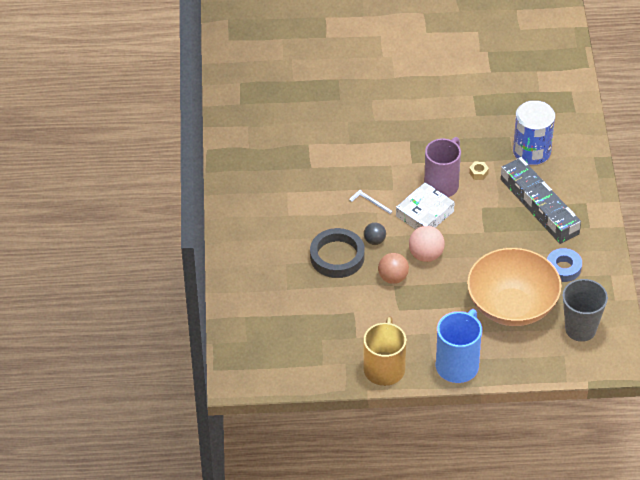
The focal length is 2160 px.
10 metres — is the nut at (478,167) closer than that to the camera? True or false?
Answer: true
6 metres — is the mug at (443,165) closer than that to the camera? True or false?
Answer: true
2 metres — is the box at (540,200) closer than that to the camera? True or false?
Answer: false
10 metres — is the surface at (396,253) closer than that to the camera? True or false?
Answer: true
